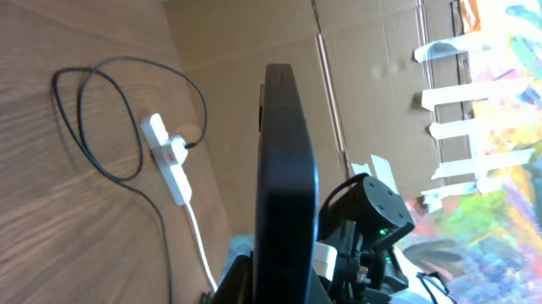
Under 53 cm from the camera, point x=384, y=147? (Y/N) N
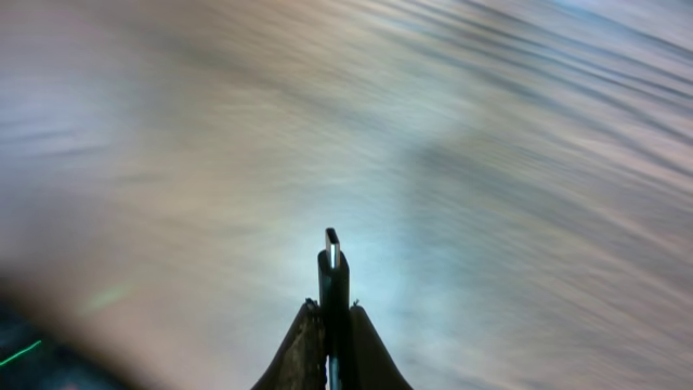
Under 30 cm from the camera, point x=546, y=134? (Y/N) Y
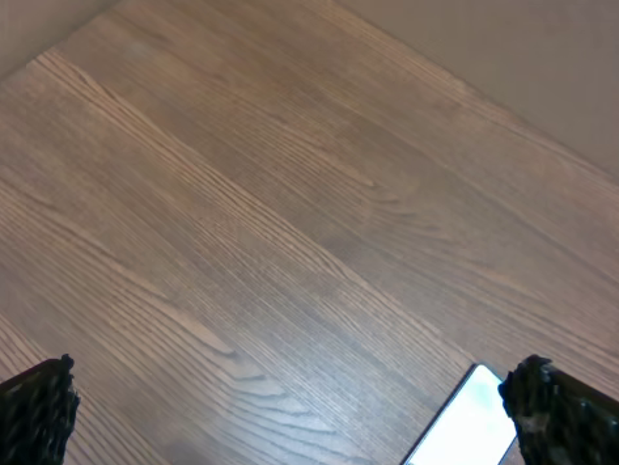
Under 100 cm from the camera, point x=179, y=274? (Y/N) Y
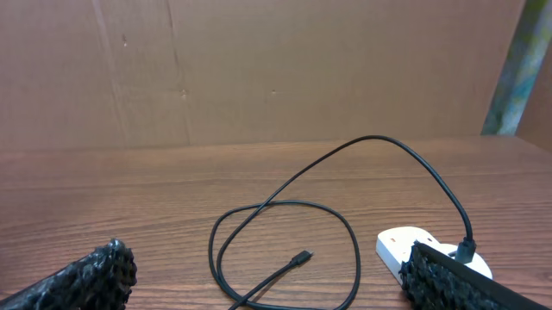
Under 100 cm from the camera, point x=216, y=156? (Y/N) Y
